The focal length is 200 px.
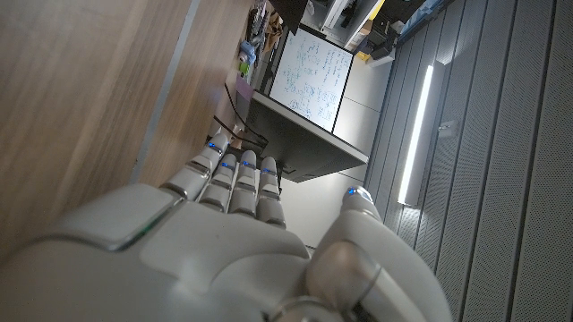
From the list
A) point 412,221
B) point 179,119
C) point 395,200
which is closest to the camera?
point 179,119

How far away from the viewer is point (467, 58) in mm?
1591

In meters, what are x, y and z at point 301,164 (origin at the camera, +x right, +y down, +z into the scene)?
(0.070, -0.006, 0.749)

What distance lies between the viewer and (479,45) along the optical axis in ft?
5.034

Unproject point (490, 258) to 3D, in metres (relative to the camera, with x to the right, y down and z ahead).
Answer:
(1.133, 0.466, 1.084)

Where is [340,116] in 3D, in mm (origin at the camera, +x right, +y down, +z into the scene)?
(730, -572, 2494)

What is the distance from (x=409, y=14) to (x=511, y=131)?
5.028ft

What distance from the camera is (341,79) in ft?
6.918

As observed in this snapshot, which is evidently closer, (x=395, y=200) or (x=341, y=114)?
(x=395, y=200)

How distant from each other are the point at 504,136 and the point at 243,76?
5.109 feet

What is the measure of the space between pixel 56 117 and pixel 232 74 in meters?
0.658

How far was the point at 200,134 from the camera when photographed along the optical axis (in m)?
0.432

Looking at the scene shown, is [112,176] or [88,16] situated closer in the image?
[88,16]

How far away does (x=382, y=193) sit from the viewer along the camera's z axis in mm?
2086

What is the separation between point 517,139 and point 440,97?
0.745 meters

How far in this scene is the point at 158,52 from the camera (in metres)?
0.201

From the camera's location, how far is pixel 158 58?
0.206 metres

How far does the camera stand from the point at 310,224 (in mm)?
2320

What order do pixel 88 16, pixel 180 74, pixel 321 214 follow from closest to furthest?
pixel 88 16 → pixel 180 74 → pixel 321 214

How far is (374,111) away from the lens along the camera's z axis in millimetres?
2555

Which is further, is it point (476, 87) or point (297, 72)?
point (297, 72)

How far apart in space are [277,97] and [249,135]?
55.16 inches

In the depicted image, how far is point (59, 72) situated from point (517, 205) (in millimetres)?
1665
